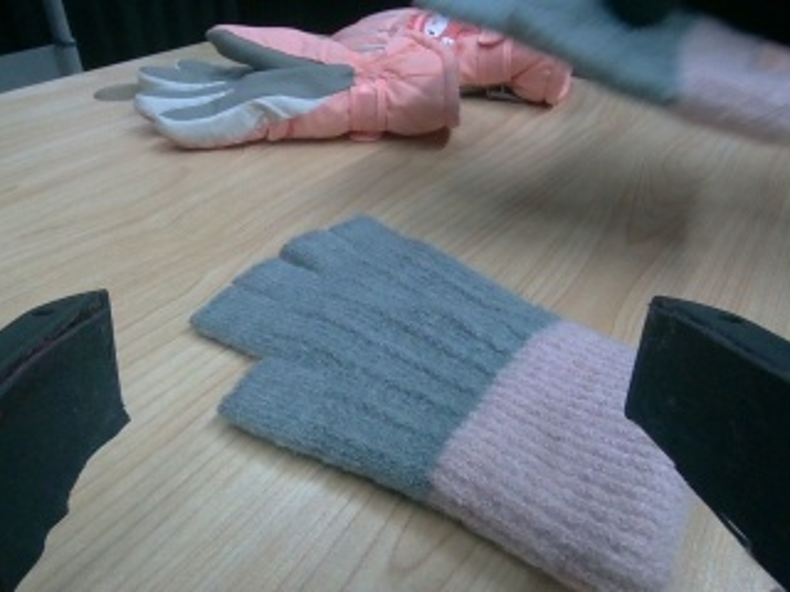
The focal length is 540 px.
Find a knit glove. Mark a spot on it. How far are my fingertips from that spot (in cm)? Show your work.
Where the fingertips would meet: at (369, 332), depth ≈ 11.4 cm
Knit glove: at (425, 383), depth ≈ 15.9 cm
Forward = object depth − fingertip depth = 15.9 − 11.4 = 4.5 cm
Right of the fingertips ≈ 2.1 cm
Down from the fingertips ≈ 1.8 cm
Distance = √(forward² + right² + down²) = √(4.5² + 2.1² + 1.8²) = 5.3 cm
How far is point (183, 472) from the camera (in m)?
0.150
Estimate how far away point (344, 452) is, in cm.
14.5
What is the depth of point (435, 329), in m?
0.179
